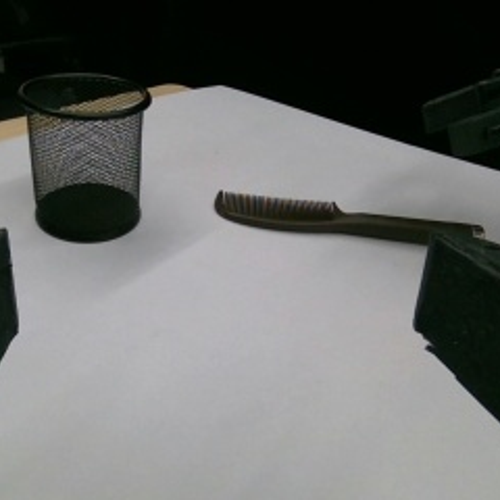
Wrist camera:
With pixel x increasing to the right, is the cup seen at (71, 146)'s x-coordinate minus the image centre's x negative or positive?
negative
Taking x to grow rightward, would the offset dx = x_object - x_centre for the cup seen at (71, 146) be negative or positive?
negative
